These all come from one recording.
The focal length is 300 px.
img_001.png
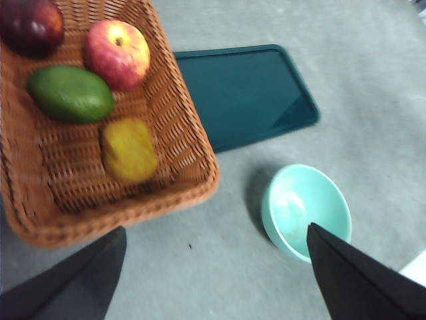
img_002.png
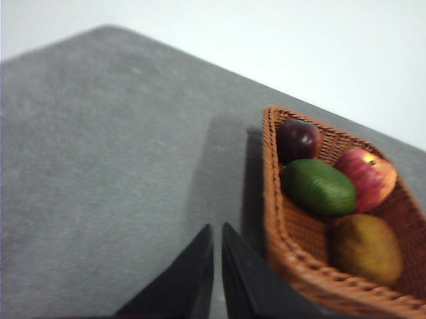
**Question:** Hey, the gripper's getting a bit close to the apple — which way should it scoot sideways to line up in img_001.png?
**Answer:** left

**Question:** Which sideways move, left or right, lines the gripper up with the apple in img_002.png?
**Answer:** right

